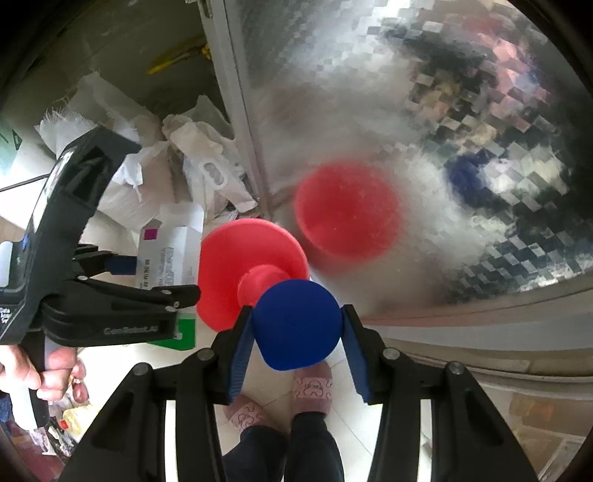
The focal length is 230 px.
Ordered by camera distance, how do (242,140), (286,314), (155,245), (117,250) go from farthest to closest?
1. (117,250)
2. (242,140)
3. (155,245)
4. (286,314)

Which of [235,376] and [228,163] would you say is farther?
[228,163]

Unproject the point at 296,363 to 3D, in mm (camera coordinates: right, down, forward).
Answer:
(-1, 55, 101)

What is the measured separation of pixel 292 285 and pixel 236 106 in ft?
0.812

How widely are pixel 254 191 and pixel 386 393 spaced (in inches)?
17.66

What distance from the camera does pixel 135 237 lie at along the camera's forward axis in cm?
47.1

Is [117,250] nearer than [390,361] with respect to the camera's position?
No

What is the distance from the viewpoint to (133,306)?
94 mm

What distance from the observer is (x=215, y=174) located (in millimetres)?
419

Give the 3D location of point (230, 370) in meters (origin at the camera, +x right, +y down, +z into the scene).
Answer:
(-0.025, 0.044, 0.073)

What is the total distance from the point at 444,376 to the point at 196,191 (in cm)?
51.6

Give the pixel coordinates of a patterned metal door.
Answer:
(445,111)

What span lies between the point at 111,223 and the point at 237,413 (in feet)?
1.886

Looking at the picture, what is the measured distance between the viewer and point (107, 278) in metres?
0.334

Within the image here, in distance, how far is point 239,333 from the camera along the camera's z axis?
0.095 meters

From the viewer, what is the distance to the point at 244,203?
491 mm

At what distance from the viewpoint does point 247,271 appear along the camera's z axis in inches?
22.22

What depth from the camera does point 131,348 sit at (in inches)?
21.00
